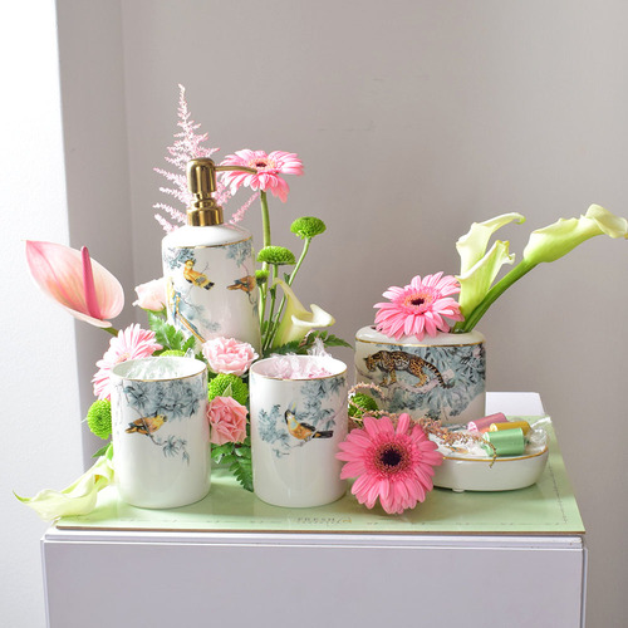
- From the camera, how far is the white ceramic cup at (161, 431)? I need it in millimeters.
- 946 millimeters
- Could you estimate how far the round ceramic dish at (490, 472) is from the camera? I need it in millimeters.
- 979 millimeters
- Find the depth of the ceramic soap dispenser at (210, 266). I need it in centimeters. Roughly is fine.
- 101 centimeters
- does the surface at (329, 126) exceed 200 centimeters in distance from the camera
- no
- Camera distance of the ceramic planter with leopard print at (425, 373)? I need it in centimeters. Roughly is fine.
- 104 centimeters
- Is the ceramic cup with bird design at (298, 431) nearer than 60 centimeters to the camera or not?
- no
